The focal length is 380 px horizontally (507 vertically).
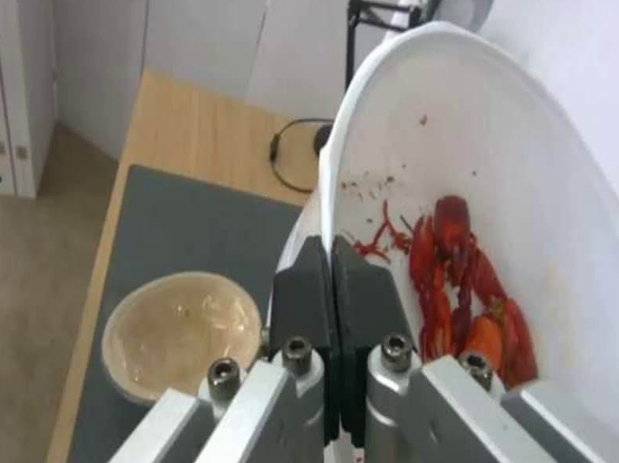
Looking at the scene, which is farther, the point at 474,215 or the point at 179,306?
the point at 179,306

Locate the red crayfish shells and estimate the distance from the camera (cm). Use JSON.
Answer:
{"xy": [468, 294], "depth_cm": 22.0}

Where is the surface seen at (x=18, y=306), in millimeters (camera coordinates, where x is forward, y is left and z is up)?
(1233, 971, -187)

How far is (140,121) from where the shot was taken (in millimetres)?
785

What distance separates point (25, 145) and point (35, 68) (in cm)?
20.9

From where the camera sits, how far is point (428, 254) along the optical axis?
22.0cm

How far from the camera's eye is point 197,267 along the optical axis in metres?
0.659

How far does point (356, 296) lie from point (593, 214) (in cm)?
17.5

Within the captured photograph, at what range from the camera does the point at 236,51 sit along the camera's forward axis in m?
1.396

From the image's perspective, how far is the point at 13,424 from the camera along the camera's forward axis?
108.0 centimetres

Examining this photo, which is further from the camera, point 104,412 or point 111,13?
point 111,13

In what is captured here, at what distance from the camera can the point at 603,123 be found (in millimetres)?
573

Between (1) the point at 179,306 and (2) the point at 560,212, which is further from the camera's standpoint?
(1) the point at 179,306

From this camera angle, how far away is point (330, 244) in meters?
0.133

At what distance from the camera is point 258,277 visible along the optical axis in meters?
0.701

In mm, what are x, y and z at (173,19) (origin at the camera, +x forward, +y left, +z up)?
(1369, 498, 584)

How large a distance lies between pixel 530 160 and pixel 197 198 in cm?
62.3

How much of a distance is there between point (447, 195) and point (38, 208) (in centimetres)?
165.5
